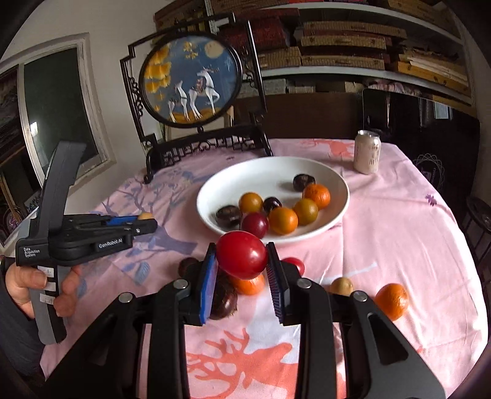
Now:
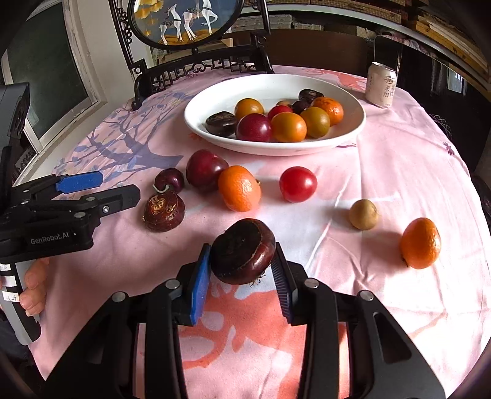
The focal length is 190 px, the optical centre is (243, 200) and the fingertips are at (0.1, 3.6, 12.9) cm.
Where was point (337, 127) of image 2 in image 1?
[325, 210]
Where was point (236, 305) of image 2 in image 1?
[245, 358]
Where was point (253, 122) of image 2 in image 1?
[253, 222]
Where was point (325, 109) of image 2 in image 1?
[314, 198]
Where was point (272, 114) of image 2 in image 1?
[269, 207]
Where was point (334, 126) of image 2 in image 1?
[322, 210]
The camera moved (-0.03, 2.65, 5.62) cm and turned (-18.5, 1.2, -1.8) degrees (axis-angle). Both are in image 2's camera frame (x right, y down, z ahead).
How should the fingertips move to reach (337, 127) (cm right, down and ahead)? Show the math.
In image 1: (325, 210)
Lens distortion: too large to triangulate
Estimated depth ≈ 21.2 cm
Right of the camera ≈ 12.2 cm
Down from the camera ≈ -9.5 cm
From the fingertips = (right, down, depth) - fingertips = (12.2, -9.5, 21.2) - (0.1, 3.6, 12.9) = (12.1, -13.1, 8.3) cm
If I closed now, would that point be between the fingertips? no
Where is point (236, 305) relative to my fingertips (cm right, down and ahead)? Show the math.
In image 1: (245, 358)
Lens distortion: too large to triangulate
Estimated depth ≈ 11.4 cm
Right of the camera ≈ -0.5 cm
Down from the camera ≈ 7.1 cm
From the fingertips = (right, down, depth) - fingertips = (-0.5, 7.1, 11.4) - (0.1, 3.6, 12.9) = (-0.6, 3.5, -1.5) cm
If I closed now, would that point be between the fingertips? no
